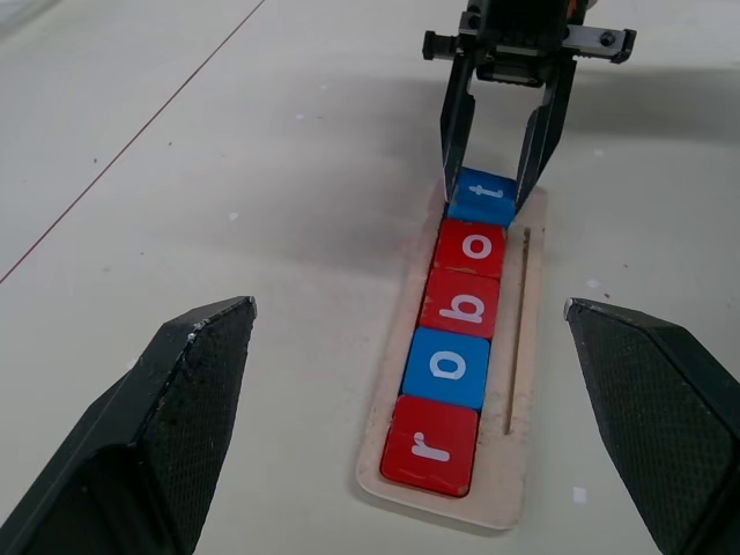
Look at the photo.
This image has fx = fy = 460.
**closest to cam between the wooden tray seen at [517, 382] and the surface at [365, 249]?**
That's the wooden tray seen at [517, 382].

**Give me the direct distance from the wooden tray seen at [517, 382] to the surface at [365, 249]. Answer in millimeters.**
Around 94 mm, point to point.

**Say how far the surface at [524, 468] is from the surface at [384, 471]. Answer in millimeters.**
Approximately 50 mm.

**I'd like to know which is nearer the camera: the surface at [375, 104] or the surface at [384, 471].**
The surface at [384, 471], by the look of it.

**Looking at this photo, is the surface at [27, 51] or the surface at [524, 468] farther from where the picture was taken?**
The surface at [27, 51], by depth.

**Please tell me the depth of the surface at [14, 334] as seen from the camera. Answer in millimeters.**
Somewhere near 207 mm.

